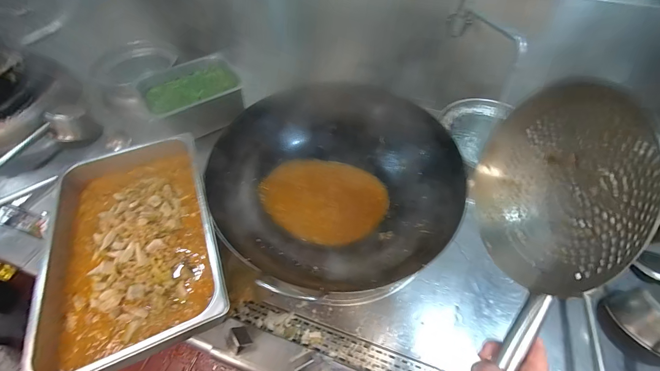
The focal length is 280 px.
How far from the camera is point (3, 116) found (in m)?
1.054

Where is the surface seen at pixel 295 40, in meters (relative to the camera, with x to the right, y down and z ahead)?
(-0.125, -0.534, 1.030)

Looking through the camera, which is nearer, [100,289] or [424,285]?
[100,289]

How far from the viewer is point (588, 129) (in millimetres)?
372

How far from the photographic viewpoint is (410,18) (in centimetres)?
100.5

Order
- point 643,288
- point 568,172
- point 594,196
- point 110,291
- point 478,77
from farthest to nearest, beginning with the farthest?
point 478,77, point 643,288, point 110,291, point 568,172, point 594,196

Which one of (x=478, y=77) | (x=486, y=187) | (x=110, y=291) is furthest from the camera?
(x=478, y=77)

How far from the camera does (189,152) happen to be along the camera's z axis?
0.790 meters

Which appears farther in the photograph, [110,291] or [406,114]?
[406,114]

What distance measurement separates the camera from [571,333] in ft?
2.138

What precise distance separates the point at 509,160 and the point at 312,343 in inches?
22.42

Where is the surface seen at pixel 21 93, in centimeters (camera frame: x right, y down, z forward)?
(-115.8, -34.6, 105.2)

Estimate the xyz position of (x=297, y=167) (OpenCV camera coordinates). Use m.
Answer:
(-0.094, -0.053, 0.805)

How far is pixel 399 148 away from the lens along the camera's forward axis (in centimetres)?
79.3

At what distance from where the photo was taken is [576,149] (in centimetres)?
39.5

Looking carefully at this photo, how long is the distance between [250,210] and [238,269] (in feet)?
0.688

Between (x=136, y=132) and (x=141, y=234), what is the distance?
494 millimetres

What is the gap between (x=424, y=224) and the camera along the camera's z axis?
0.625 meters

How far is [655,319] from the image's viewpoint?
0.598 meters

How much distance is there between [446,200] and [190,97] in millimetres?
860

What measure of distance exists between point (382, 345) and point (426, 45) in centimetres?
100.4

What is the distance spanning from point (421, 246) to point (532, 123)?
29.3 centimetres

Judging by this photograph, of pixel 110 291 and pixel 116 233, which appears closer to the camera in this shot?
pixel 110 291
